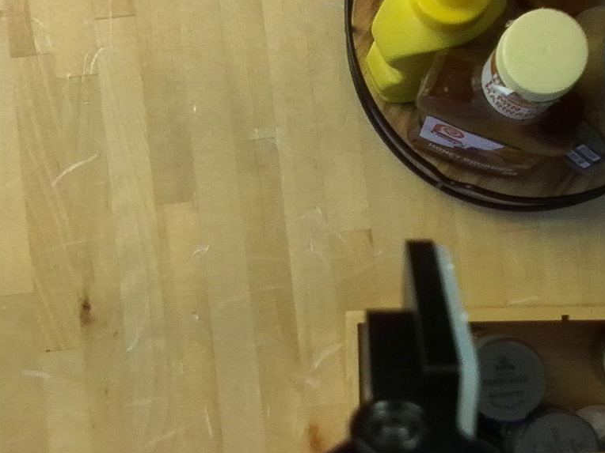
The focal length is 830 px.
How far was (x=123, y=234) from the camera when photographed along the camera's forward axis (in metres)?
0.556

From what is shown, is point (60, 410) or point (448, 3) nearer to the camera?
point (448, 3)

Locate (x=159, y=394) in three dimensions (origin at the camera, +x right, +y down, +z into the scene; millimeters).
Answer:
(-93, 111, 547)

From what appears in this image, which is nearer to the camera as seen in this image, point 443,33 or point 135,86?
point 443,33

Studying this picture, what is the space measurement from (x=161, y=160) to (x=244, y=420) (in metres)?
0.181

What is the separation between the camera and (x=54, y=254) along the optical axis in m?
0.556

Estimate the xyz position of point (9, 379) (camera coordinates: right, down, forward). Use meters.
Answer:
(-0.191, 0.101, 0.551)

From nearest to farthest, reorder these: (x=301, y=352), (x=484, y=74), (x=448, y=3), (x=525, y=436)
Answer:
(x=484, y=74)
(x=448, y=3)
(x=525, y=436)
(x=301, y=352)

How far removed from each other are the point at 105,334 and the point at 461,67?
0.291m

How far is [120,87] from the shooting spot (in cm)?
56.4

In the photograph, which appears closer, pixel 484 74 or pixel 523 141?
pixel 484 74

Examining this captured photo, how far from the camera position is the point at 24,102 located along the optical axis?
1.855 feet

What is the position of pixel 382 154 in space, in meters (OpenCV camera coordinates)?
(0.054, -0.048, 0.554)

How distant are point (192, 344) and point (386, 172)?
0.171 m

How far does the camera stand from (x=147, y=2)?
1.863ft

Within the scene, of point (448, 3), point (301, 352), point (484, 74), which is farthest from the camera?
point (301, 352)

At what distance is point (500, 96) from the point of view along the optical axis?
13.76 inches

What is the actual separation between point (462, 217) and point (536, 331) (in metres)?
0.089

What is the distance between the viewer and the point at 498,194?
52.9 centimetres

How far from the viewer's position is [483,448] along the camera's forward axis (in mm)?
107

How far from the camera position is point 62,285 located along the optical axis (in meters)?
0.555

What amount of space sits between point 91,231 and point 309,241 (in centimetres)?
14.4

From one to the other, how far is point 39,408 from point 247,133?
227mm
